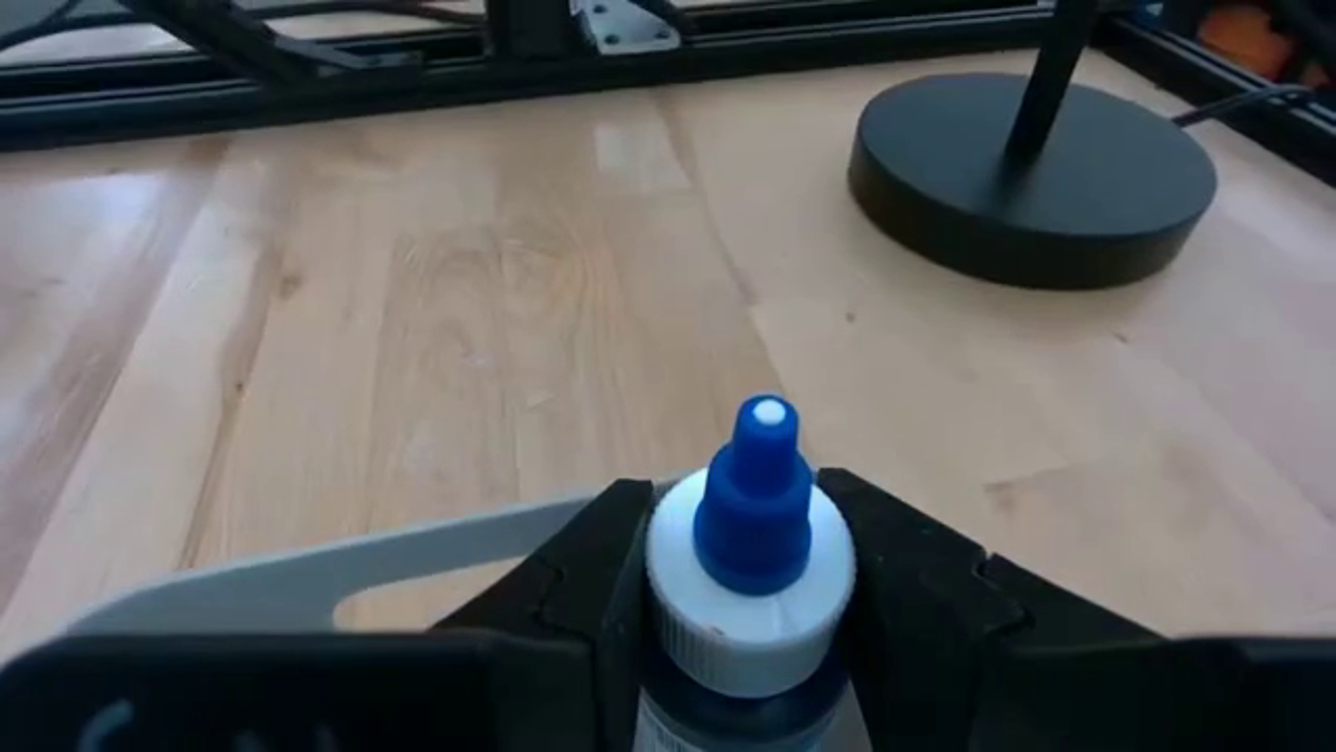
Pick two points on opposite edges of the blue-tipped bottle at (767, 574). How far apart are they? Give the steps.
Physical size ≈ 2.4 cm
Opposite edges: (648, 569), (852, 579)
Size in pixels = sqrt((852 - 648)^2 + (579 - 569)^2) = 204 px
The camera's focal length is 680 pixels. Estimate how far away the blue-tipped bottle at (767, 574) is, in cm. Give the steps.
Depth = focal length * physical size / size in pixels = 680 * 2.4 / 204 = 8.0 cm
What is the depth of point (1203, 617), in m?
0.17
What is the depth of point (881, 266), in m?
0.27
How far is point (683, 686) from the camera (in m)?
0.09
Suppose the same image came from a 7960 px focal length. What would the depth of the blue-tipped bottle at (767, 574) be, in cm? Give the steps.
Depth = focal length * physical size / size in pixels = 7960 * 2.4 / 204 = 93.6 cm
